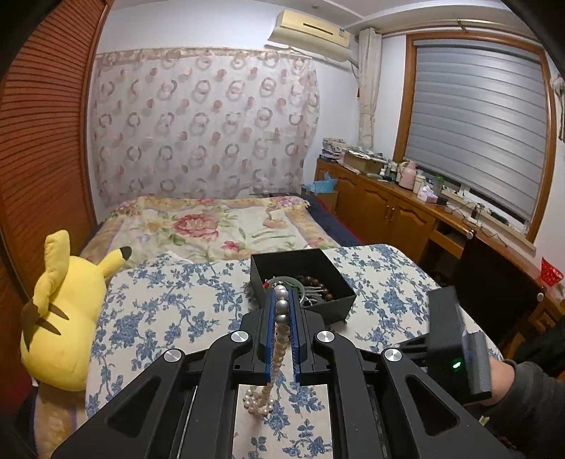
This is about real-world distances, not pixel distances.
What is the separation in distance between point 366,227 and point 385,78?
163.6cm

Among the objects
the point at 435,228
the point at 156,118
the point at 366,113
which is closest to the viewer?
the point at 435,228

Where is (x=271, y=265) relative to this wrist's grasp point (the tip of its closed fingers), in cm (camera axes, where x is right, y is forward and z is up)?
(-1.9, 23.7, -0.8)

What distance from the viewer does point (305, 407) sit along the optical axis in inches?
7.70

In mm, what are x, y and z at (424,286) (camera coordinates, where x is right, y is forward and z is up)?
(327, 414, -105)

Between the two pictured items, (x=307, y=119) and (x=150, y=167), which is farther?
(x=307, y=119)

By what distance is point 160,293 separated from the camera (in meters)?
0.316

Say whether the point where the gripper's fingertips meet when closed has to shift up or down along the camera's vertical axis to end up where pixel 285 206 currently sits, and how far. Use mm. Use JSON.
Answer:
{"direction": "up", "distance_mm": 265}

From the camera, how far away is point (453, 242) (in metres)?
1.036

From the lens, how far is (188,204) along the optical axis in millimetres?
1328

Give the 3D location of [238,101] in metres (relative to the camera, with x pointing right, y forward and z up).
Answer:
(-0.413, 1.716, 1.307)

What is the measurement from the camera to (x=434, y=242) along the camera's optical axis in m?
1.230

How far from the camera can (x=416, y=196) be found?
140.8 cm

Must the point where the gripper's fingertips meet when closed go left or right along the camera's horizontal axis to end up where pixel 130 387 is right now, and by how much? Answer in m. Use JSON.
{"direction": "left", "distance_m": 0.048}

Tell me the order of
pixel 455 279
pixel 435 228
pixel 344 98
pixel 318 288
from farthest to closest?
pixel 344 98, pixel 435 228, pixel 455 279, pixel 318 288

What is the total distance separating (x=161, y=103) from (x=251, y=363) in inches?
84.86

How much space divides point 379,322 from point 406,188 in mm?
1623

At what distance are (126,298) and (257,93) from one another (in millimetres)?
2086

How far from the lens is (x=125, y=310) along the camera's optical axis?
0.872 feet

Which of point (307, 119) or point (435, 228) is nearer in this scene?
point (435, 228)

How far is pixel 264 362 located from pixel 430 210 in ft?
4.917

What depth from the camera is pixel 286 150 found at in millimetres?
2119

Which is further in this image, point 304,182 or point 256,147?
point 304,182

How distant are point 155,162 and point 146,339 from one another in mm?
1963

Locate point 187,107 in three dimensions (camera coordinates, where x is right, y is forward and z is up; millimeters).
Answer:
(-861, 1564, 1200)

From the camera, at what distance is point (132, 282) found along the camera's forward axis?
1.052 feet

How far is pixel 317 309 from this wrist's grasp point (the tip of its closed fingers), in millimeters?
164
